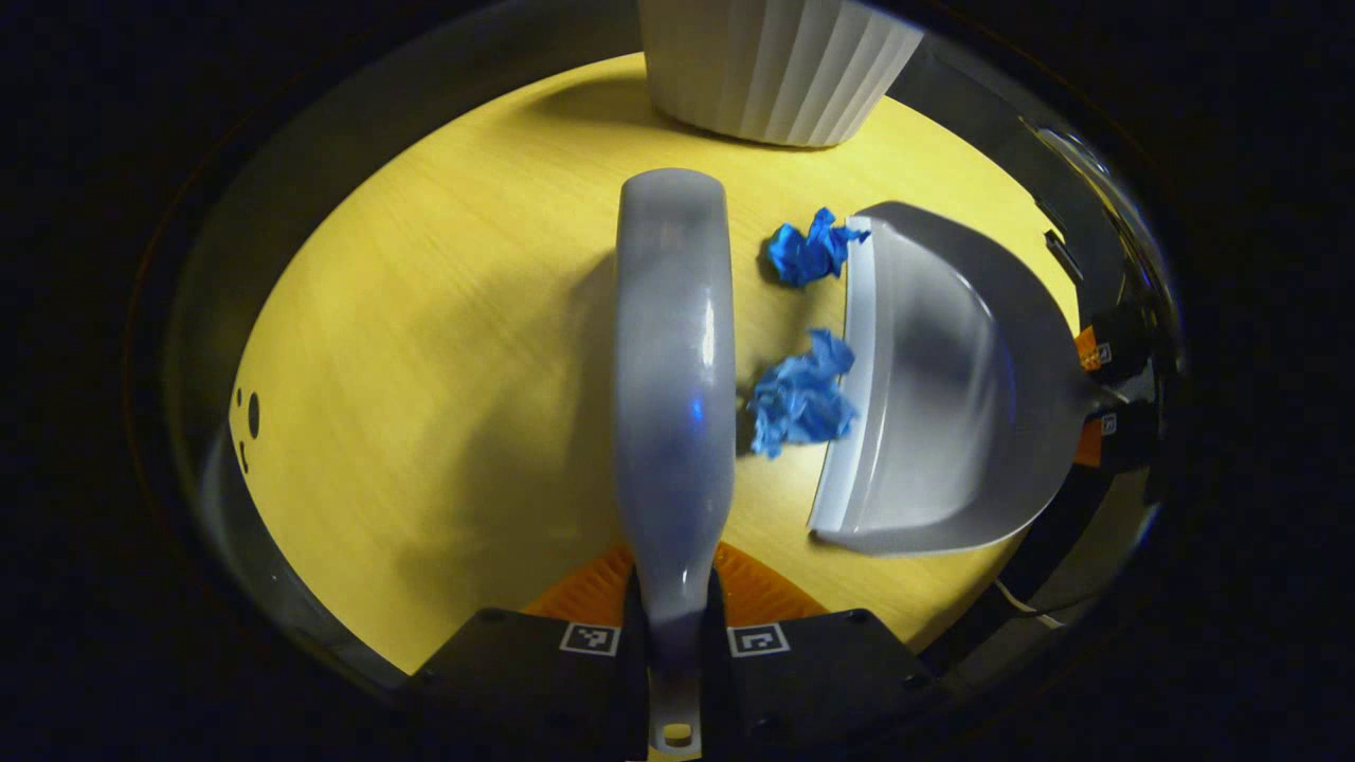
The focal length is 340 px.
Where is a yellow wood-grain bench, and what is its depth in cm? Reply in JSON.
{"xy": [423, 370], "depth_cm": 14.0}
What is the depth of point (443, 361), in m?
0.142
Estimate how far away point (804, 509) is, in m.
0.147
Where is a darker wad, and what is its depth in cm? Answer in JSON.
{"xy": [810, 249], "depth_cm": 14.2}
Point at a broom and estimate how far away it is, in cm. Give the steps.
Location: (674, 381)
Opposite edges: (615, 461), (734, 461)
Size in the image = 734 − 615 = 119 px
Actual size ≈ 3.4 cm
Distance from the camera = focal length × actual size ÷ size in the image = 340 × 3.4 ÷ 119 = 9.7 cm
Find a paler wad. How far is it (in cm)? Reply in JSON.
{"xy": [801, 397], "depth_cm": 12.5}
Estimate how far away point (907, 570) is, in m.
0.144
